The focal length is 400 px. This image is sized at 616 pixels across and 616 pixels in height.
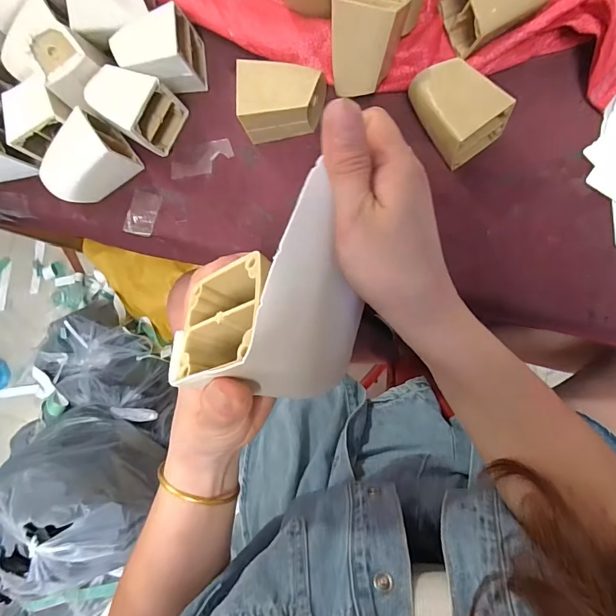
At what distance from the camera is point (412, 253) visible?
19.3 centimetres

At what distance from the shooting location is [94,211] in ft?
1.452

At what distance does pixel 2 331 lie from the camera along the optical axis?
1.281 metres

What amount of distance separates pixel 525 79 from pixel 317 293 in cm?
32.2

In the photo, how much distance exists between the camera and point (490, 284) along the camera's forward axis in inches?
14.26

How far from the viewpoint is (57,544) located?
738 mm

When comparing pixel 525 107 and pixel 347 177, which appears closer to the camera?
pixel 347 177

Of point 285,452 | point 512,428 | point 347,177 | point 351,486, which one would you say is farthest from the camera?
point 285,452

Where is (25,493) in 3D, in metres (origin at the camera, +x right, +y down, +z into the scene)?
(-0.497, 0.327, 0.742)

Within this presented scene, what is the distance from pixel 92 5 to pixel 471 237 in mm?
425

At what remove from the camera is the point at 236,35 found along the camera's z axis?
0.382 metres

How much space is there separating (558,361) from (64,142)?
695 mm

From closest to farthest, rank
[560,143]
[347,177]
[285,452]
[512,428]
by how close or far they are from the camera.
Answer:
[347,177]
[512,428]
[560,143]
[285,452]

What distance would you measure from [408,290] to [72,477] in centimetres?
78.1

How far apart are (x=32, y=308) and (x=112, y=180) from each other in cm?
106.5

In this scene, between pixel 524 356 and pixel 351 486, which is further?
pixel 524 356

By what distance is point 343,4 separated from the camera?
1.021 ft

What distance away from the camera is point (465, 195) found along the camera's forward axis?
0.364 meters

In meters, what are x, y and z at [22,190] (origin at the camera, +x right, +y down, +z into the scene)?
(-0.314, -0.130, 0.458)

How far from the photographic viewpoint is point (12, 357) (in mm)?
1274

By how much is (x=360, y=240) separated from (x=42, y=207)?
41.2 cm

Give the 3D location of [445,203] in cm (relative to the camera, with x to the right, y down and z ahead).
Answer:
(12.9, -9.7, 36.6)

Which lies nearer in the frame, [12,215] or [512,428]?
[512,428]
